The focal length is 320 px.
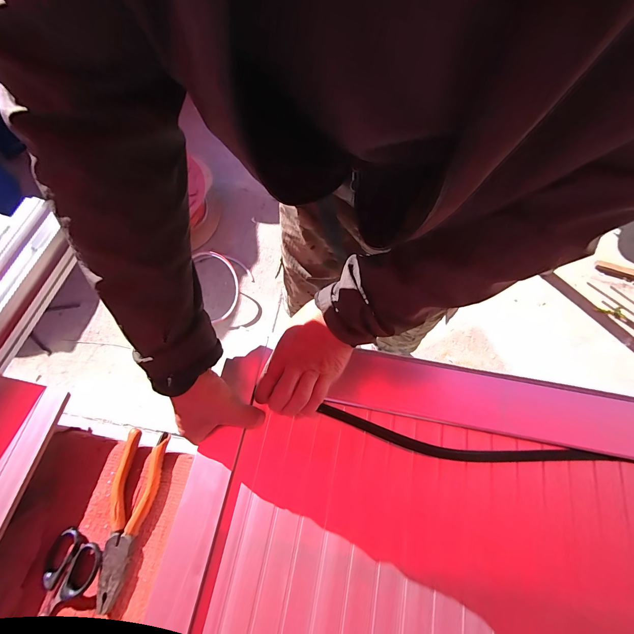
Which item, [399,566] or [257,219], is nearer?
[399,566]

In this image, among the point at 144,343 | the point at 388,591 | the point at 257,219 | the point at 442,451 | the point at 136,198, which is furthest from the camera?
the point at 257,219

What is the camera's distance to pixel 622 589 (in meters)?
0.34

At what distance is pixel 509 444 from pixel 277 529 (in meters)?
0.28

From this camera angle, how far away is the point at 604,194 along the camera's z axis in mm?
201

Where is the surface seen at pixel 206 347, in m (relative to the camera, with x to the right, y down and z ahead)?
(-0.109, 0.030, 0.316)

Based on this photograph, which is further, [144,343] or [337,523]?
[337,523]

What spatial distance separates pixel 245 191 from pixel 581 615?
5.015 ft

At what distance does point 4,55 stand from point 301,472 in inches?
15.89

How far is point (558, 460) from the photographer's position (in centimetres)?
37.1

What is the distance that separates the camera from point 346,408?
1.280ft

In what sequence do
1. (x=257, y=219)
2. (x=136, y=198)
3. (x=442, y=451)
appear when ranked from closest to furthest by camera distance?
(x=136, y=198) < (x=442, y=451) < (x=257, y=219)

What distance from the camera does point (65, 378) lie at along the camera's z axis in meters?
1.17

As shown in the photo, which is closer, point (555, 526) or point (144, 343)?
point (144, 343)

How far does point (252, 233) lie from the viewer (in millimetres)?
1395

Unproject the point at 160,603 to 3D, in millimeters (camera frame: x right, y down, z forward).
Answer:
(-151, 277, 311)

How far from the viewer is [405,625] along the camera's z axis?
0.31m

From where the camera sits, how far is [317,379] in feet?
1.19

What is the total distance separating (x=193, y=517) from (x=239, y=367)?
0.16 m

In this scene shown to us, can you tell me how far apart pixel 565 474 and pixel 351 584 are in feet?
0.87

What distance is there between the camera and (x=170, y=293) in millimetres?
287

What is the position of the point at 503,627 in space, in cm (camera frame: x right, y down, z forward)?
(17.9, 29.7, 30.9)

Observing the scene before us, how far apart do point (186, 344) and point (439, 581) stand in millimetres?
344
